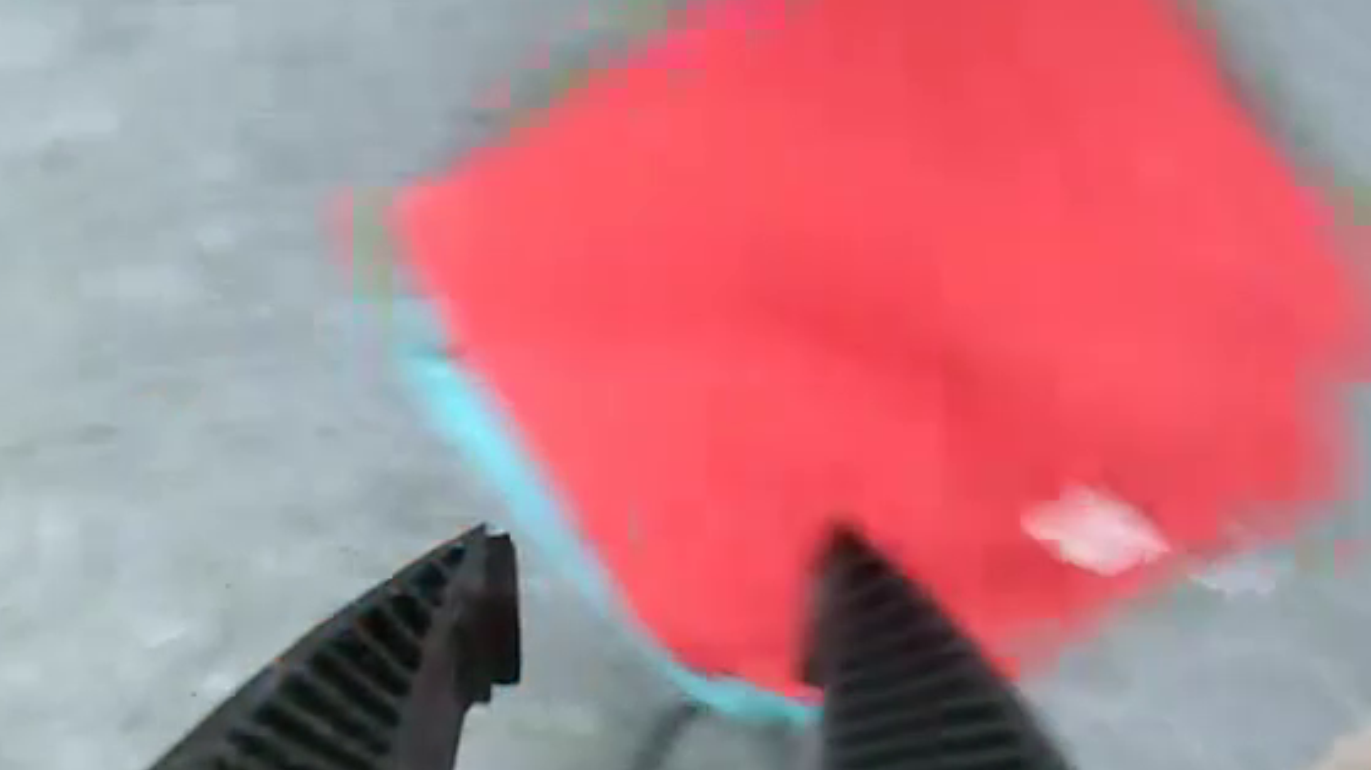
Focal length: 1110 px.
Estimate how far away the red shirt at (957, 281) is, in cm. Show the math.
Actual size: about 19.5 cm
Edge pixels: (547, 544), (1239, 102)
Size in pixels = sqrt((1239 - 547)^2 + (544 - 102)^2) = 821 px
Distance = focal length * actual size / size in pixels = 1110 * 19.5 / 821 = 26.4 cm
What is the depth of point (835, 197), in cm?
26.2
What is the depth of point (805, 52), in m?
0.26
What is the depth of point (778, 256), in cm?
26.3
